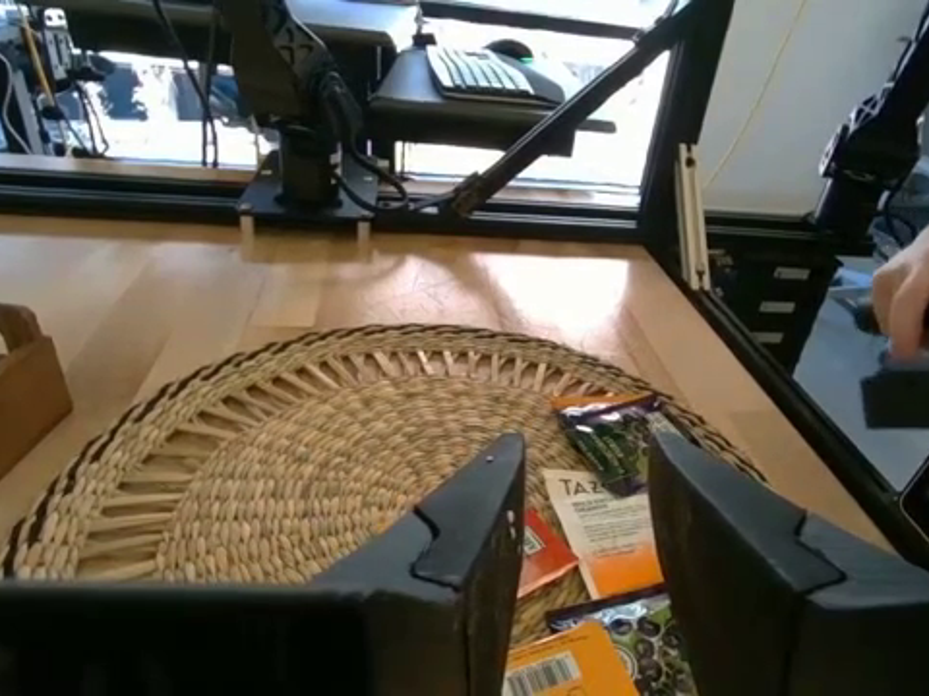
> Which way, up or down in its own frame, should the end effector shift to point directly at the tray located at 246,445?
down
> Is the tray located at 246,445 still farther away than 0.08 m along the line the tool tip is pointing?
yes
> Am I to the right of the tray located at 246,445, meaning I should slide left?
yes
